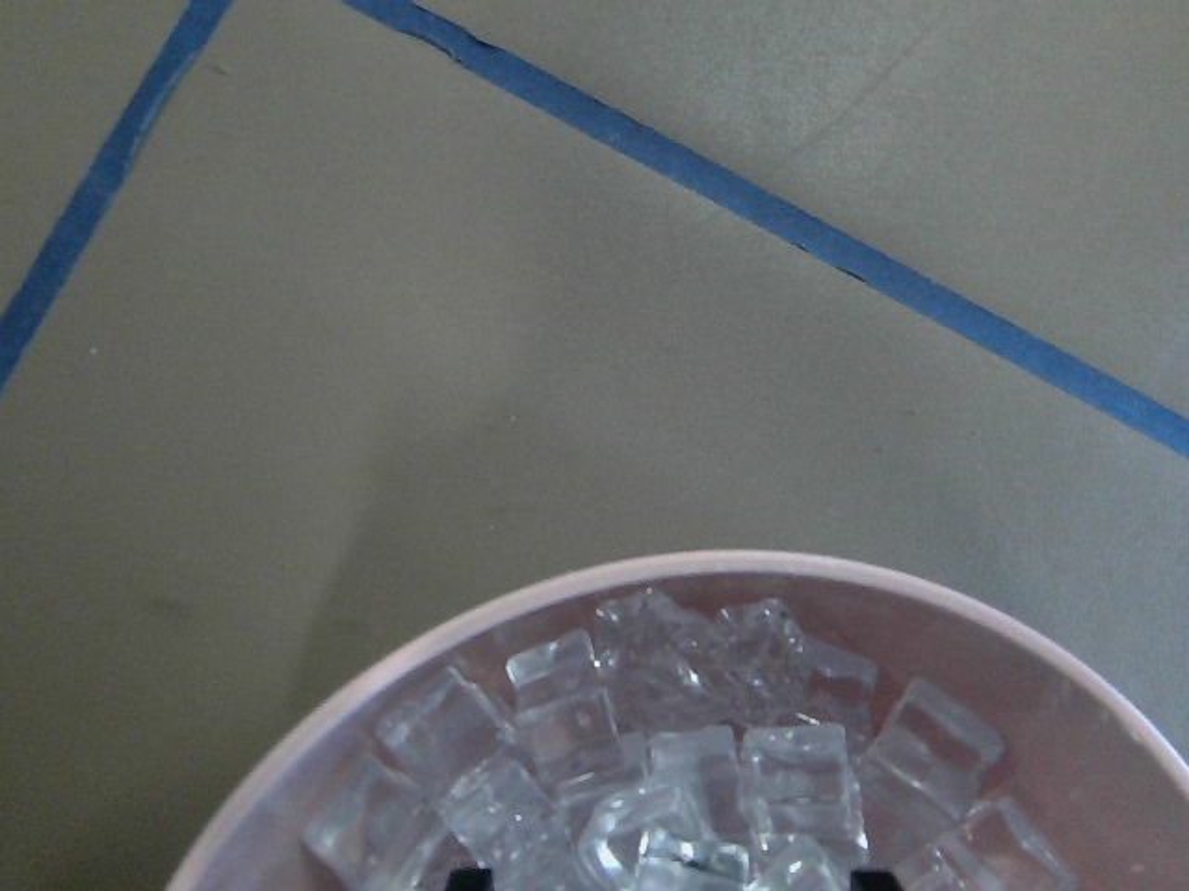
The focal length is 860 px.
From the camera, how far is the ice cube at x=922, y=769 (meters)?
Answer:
About 0.19 meters
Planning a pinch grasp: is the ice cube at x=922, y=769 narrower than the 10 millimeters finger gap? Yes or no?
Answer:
No
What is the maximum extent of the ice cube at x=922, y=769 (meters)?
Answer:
About 0.04 meters
